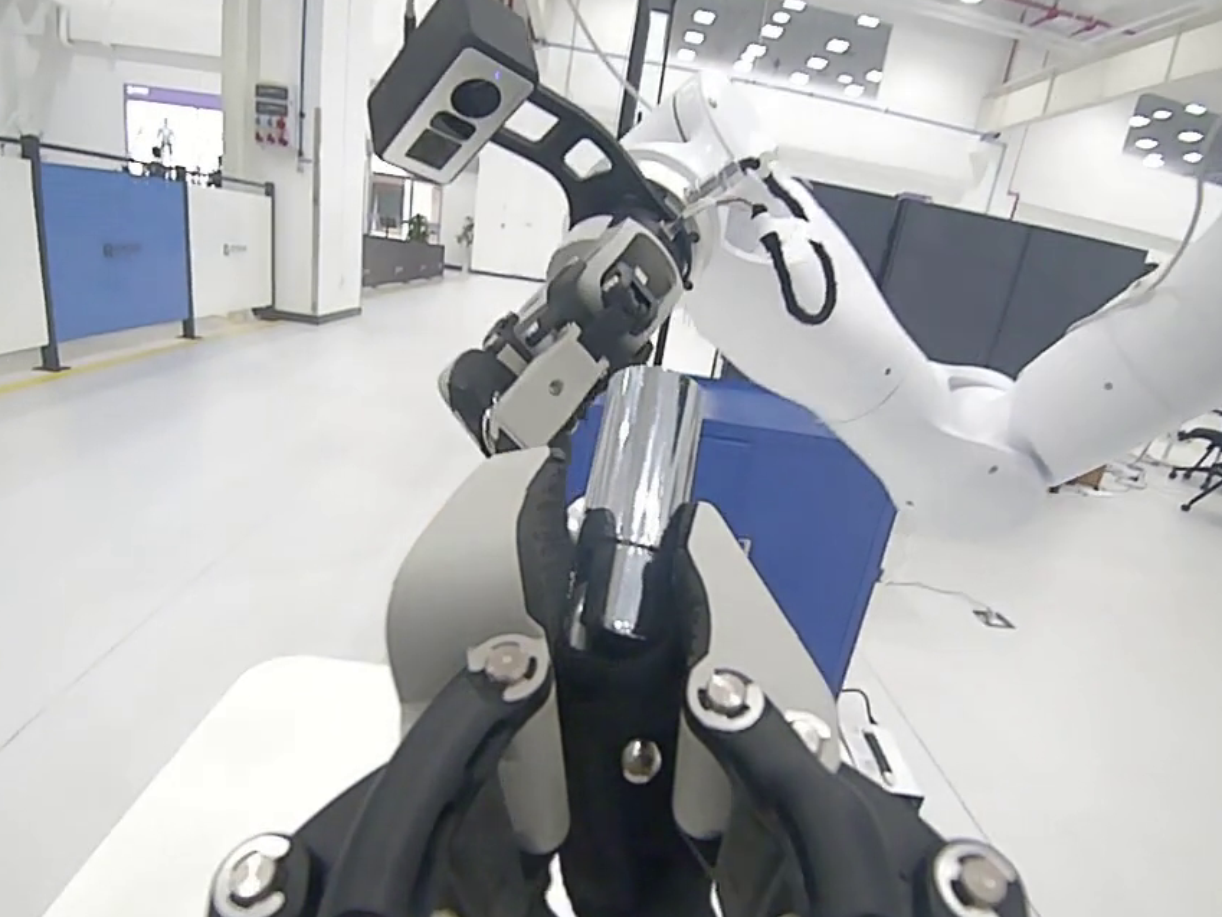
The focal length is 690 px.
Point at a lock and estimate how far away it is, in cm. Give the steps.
Pixel: (648, 458)
Edges: (605, 624), (665, 371)
Size in pixels = √((665 - 605)² + (624 - 371)²) = 260 px
Physical size ≈ 4.6 cm
Distance = focal length · physical size / size in pixels = 690 · 4.6 / 260 = 12.2 cm
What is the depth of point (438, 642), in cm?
9.5
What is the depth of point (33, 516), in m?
2.120
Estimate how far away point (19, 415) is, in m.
2.951
